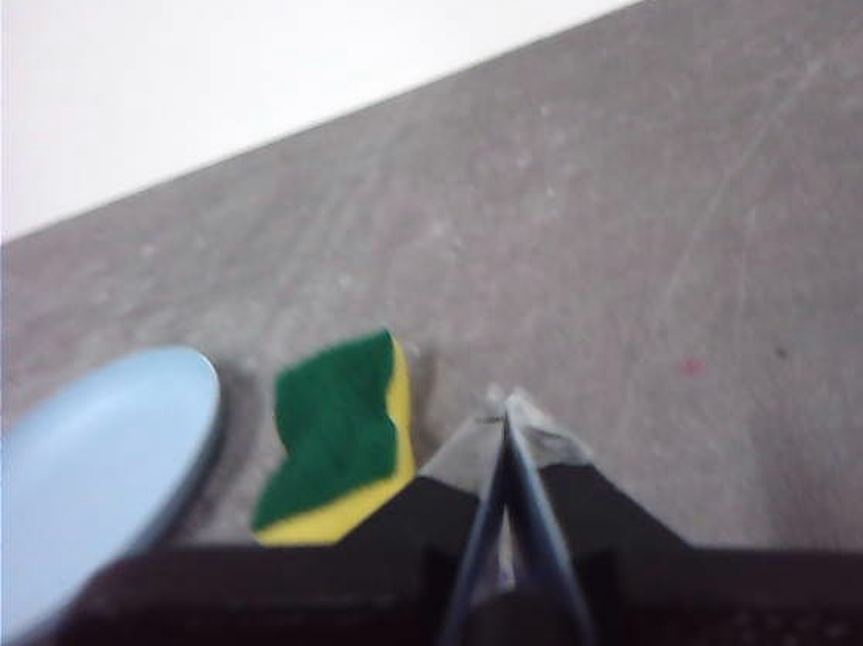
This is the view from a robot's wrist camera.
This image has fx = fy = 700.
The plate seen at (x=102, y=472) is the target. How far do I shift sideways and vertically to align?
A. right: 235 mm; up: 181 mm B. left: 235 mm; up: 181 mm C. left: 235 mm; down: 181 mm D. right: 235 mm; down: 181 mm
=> C.
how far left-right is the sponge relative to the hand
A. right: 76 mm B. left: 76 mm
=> B.
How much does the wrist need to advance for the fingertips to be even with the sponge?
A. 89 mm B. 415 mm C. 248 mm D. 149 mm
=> D.
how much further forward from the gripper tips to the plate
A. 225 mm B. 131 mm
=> A.
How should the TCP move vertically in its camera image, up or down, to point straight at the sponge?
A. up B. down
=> B.
